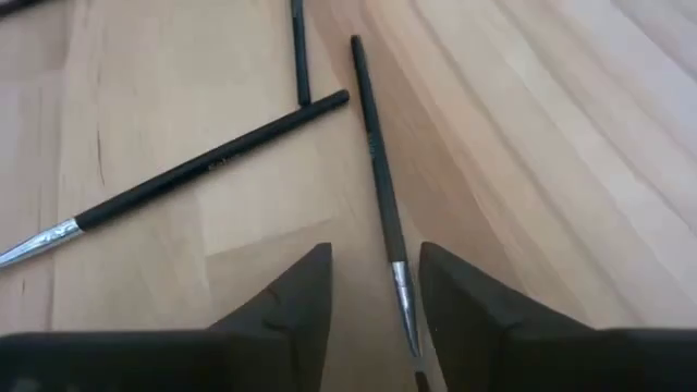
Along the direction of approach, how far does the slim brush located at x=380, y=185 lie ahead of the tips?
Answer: Roughly 24 millimetres
